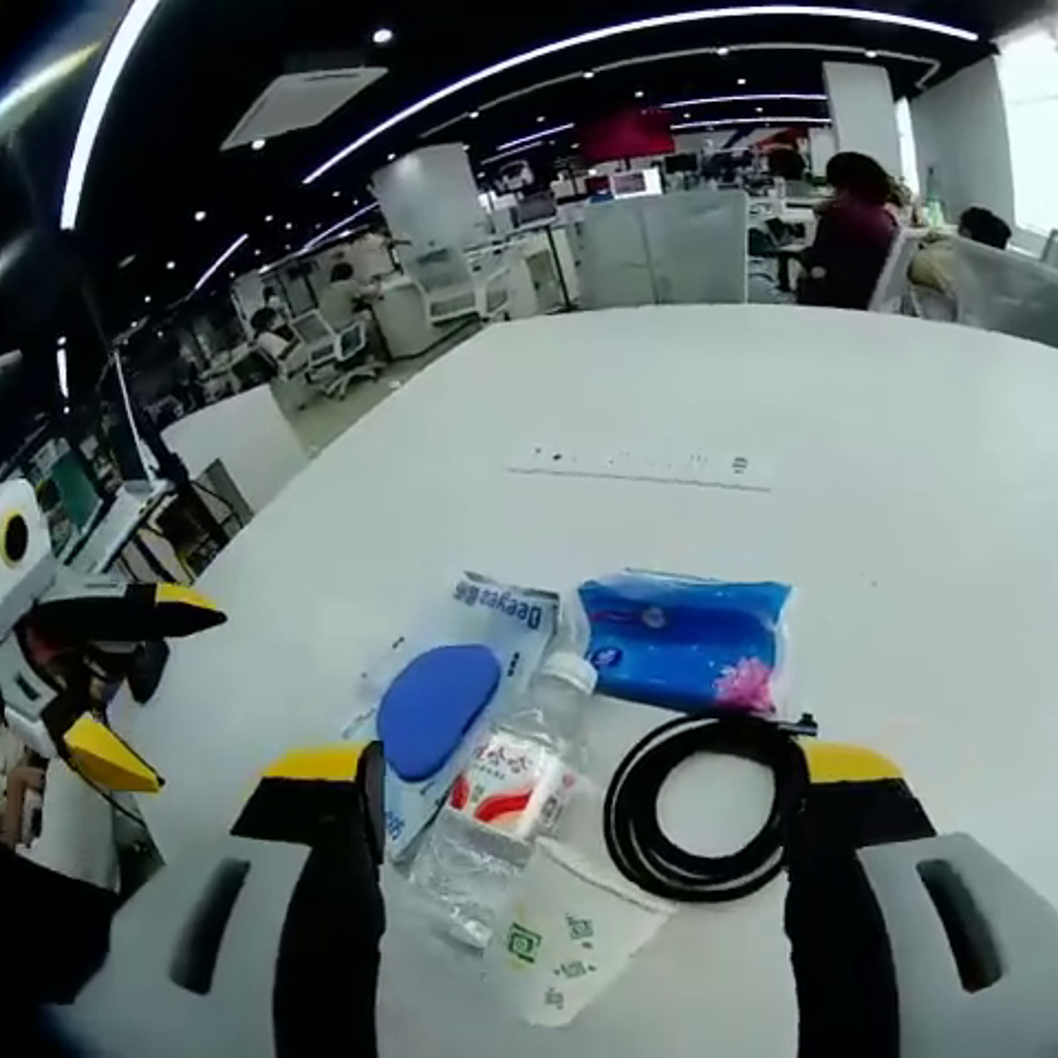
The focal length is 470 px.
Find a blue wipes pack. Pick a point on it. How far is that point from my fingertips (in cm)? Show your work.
Where the fingertips would meet: at (614, 727), depth ~ 12.8 cm
Blue wipes pack: at (688, 644), depth ~ 28.6 cm
Ahead = object depth - fingertip depth = 28.6 - 12.8 = 15.8 cm
Right of the fingertips ~ 6.1 cm
Down from the fingertips ~ 1.3 cm
Straight-line distance = sqrt(ahead**2 + right**2 + down**2) = sqrt(15.8**2 + 6.1**2 + 1.3**2) = 17.0 cm
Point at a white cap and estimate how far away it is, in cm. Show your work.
Position in the image: (565, 666)
Opposite edges: (545, 659), (597, 679)
Apparent size = sqrt((597 - 545)**2 + (679 - 659)**2) = 56 px
Real size ~ 3.3 cm
Distance from the camera = focal length * real size / apparent size = 470 * 3.3 / 56 = 27.7 cm
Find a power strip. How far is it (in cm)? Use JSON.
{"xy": [717, 472], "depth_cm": 44.5}
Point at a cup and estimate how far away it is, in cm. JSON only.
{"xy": [574, 924], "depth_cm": 15.1}
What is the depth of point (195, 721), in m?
0.35
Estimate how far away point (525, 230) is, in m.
3.27
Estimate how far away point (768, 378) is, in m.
0.57
